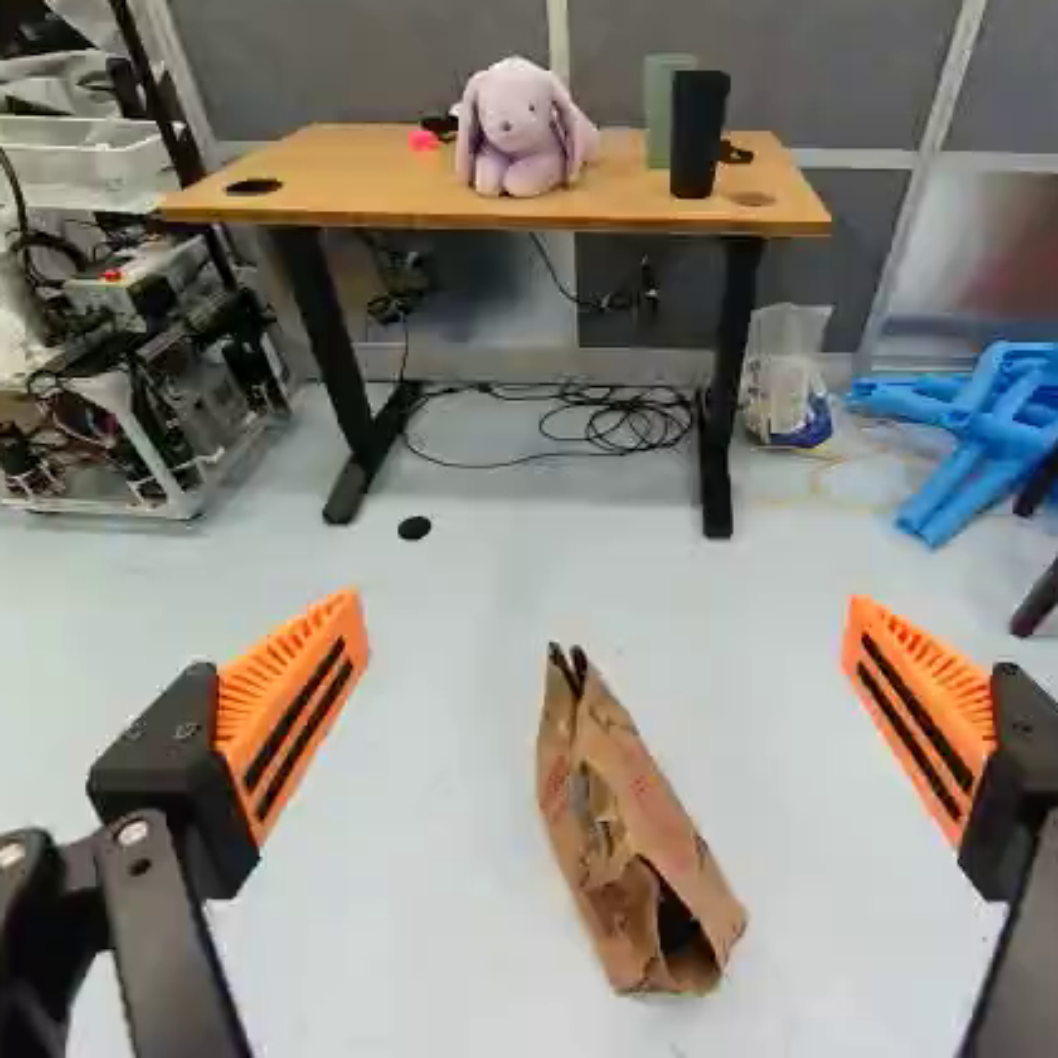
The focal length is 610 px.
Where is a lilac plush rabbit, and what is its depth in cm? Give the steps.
Position in the image: (520, 132)
Edge pixels: (459, 172), (570, 94)
Span in the image = √((570 - 459)² + (172 - 94)²) = 136 px
Actual span ≈ 20.9 cm
Depth = focal length × actual span / span in the image = 610 × 20.9 / 136 = 93.7 cm
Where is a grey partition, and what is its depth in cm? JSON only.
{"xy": [789, 1], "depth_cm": 120.7}
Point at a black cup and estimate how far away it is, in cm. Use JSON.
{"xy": [699, 137], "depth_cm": 94.2}
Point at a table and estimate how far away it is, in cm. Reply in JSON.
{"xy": [353, 162], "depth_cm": 110.9}
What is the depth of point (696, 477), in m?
1.507
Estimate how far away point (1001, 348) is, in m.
1.624
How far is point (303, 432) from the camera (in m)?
1.634
